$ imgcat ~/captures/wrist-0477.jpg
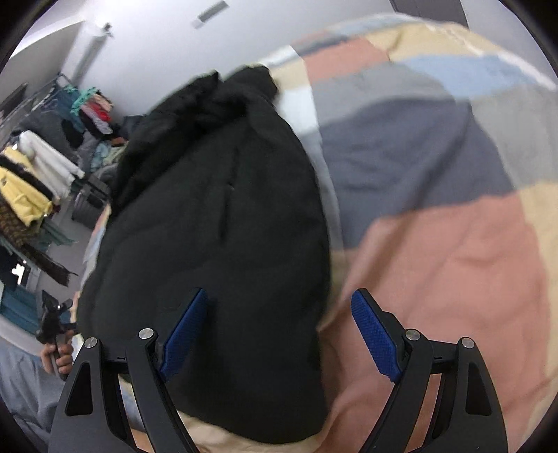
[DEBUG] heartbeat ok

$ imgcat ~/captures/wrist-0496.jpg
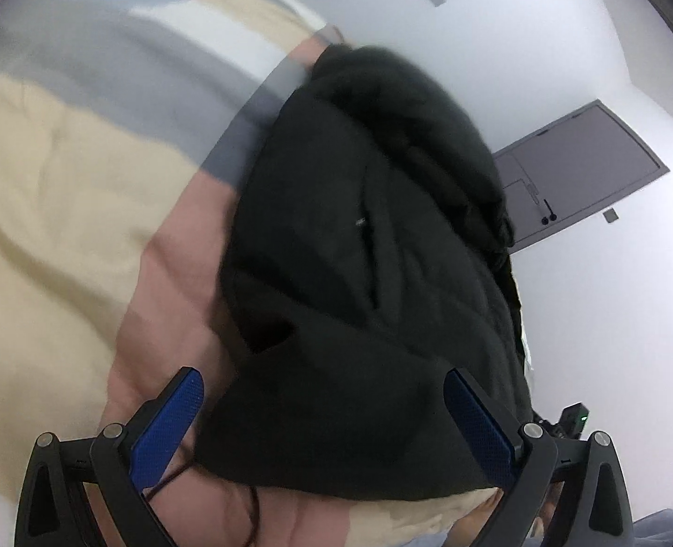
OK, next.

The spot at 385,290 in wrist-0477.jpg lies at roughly 0.113m from the camera.
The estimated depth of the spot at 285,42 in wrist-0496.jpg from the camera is 0.359m.
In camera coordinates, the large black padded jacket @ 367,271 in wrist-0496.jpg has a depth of 0.167m.
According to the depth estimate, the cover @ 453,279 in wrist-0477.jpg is 0.092m from the camera.
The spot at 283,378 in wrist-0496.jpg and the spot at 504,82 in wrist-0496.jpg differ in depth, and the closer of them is the spot at 283,378 in wrist-0496.jpg.
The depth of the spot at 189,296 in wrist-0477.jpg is 0.104m.
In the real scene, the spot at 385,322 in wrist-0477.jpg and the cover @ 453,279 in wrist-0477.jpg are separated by 0.061m, point to point.
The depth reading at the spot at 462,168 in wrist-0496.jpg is 0.317m.
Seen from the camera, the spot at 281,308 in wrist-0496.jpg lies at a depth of 0.122m.
